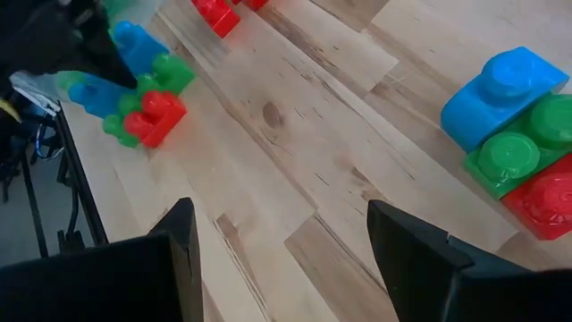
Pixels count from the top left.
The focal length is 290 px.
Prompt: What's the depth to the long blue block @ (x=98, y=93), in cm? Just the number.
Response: 36.1

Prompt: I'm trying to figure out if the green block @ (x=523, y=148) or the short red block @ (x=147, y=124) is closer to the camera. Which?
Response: green block

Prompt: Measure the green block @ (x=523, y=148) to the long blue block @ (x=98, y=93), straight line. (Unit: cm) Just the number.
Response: 42.9

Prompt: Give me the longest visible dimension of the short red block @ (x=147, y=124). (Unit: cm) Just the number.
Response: 6.2

